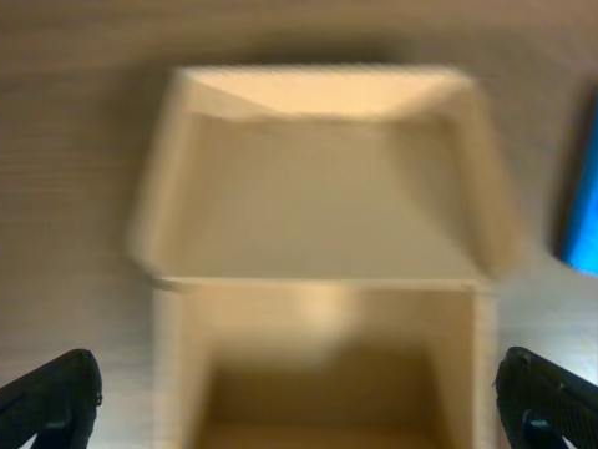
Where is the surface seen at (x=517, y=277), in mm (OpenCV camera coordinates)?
(179, 43, 327)

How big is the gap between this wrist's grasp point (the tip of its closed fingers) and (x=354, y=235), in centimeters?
15.9

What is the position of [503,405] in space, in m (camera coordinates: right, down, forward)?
(0.048, 0.042, 0.093)

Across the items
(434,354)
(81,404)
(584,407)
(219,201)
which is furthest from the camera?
(434,354)

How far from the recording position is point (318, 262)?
0.779 feet

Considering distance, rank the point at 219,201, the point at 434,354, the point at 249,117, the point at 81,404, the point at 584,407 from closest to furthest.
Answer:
the point at 584,407 → the point at 81,404 → the point at 219,201 → the point at 249,117 → the point at 434,354

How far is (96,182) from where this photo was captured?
0.346 m

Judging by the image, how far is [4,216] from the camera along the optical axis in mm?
352

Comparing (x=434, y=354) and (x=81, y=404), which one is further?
(x=434, y=354)

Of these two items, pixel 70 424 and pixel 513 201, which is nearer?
pixel 70 424

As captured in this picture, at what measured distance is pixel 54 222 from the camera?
0.349m

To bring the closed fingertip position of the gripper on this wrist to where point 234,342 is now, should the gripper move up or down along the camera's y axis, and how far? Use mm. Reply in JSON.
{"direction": "down", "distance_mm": 65}

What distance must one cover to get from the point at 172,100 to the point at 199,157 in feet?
0.311

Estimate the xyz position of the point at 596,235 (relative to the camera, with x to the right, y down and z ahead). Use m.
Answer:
(0.232, 0.008, 0.310)

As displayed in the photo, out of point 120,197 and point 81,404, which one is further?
point 120,197

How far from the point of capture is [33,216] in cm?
35.0

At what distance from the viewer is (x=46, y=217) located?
0.349 metres

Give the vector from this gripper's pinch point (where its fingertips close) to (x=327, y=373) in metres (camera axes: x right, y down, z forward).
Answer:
(0.023, 0.091, 0.242)

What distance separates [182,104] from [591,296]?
350 millimetres

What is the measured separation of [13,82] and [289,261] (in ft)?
0.991

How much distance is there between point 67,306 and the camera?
35.0cm

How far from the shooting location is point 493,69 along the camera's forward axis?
32.5 cm

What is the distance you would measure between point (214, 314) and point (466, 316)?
0.198 meters

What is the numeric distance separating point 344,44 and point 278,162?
0.132 meters

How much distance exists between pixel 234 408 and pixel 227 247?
17.1cm

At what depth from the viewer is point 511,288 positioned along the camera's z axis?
1.075 ft

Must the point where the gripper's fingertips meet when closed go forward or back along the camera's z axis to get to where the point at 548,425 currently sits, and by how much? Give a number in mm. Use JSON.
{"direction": "back", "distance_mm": 17}
